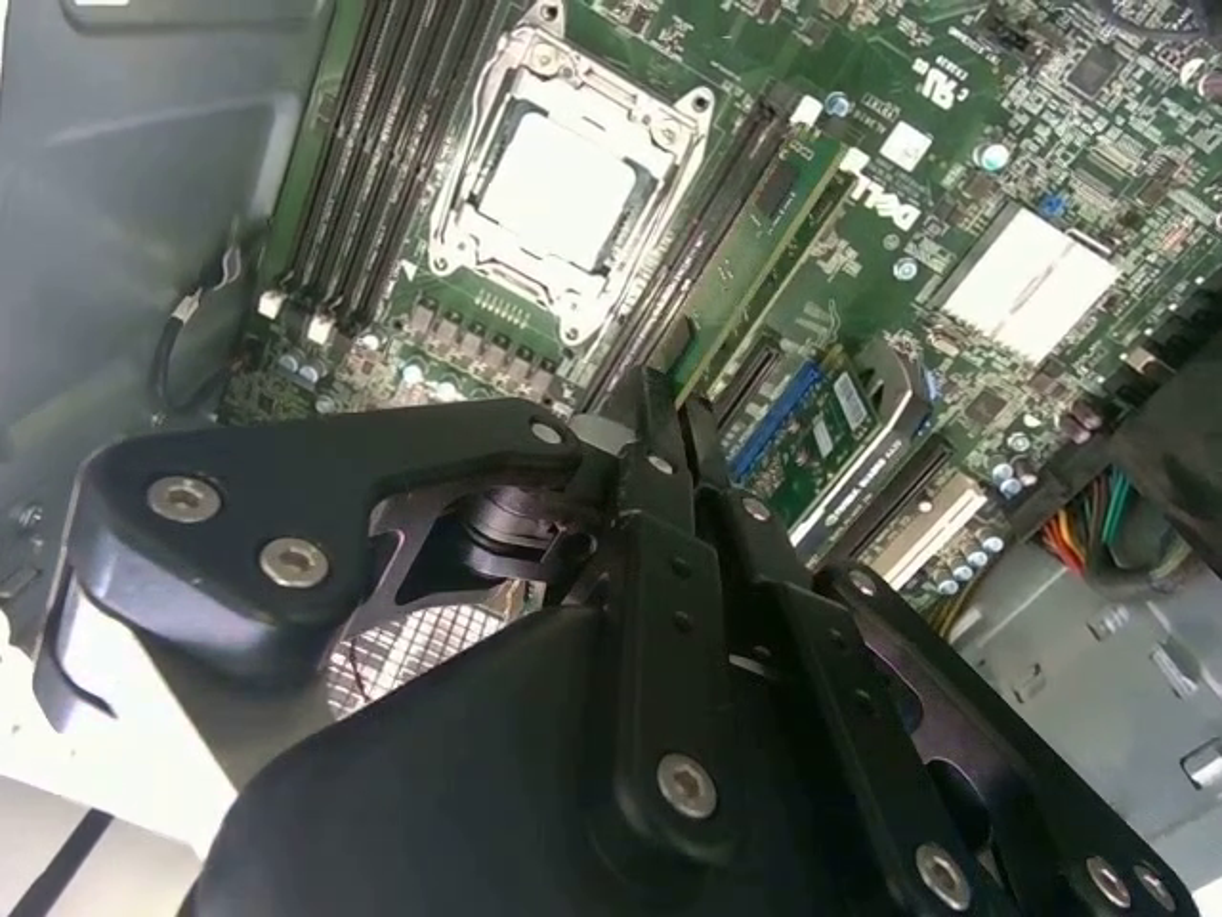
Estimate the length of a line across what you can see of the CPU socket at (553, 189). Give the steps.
Physical size ≈ 8.2 cm
Endpoints: (502, 285), (616, 75)
Size in the image = √((616 - 502)² + (285 - 75)²) = 239 px
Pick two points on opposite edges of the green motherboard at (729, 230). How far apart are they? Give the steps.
Physical size ≈ 31.4 cm
Endpoints: (302, 126), (1152, 333)
Size in the image = √((1152 - 302)² + (333 - 126)²) = 875 px
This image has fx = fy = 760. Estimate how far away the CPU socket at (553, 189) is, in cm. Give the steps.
Distance = focal length · physical size / size in the image = 760 · 8.2 / 239 = 26.1 cm
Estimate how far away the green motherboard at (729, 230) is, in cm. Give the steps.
Distance = focal length · physical size / size in the image = 760 · 31.4 / 875 = 27.3 cm
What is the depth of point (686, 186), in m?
0.260
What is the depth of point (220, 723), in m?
0.069
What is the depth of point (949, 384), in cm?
29.0
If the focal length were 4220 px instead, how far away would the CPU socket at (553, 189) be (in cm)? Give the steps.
Distance = focal length · physical size / size in the image = 4220 · 8.2 / 239 = 144.8 cm
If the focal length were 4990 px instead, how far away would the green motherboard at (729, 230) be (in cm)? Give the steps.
Distance = focal length · physical size / size in the image = 4990 · 31.4 / 875 = 179.1 cm
